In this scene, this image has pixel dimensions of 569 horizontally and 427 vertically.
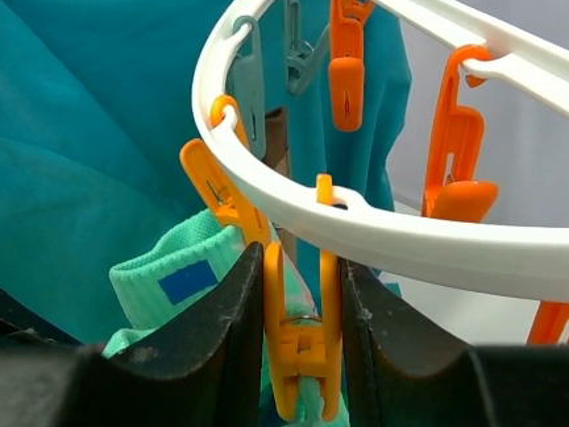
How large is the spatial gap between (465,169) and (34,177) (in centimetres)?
21.5

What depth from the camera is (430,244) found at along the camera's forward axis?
110mm

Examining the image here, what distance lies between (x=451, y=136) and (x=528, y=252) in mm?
60

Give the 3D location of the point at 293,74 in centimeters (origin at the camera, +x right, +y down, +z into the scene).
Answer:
(0.5, -8.5, 31.0)

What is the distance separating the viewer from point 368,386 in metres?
0.083

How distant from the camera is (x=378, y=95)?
426 millimetres

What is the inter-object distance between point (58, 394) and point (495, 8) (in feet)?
2.066

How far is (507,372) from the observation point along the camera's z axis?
0.033 meters

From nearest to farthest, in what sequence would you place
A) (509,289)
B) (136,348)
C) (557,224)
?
1. (136,348)
2. (509,289)
3. (557,224)

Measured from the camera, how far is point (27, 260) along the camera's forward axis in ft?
0.932

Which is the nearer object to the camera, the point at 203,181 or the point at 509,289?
the point at 509,289

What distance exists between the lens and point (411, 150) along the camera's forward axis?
74.0 centimetres

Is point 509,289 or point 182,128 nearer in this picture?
point 509,289

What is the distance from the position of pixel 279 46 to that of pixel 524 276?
282 millimetres

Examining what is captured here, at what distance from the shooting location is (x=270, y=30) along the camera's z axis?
0.341 meters

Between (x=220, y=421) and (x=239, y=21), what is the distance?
197mm

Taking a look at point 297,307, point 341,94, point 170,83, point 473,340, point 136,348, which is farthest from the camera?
point 473,340

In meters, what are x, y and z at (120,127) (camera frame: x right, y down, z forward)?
(-0.093, -0.049, 0.295)

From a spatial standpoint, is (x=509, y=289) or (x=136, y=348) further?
(x=509, y=289)

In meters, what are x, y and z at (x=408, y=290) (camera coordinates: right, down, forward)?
(0.156, 0.096, 0.641)

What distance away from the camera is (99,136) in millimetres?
275

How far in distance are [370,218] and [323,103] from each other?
312 mm

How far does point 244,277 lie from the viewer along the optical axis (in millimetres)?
118
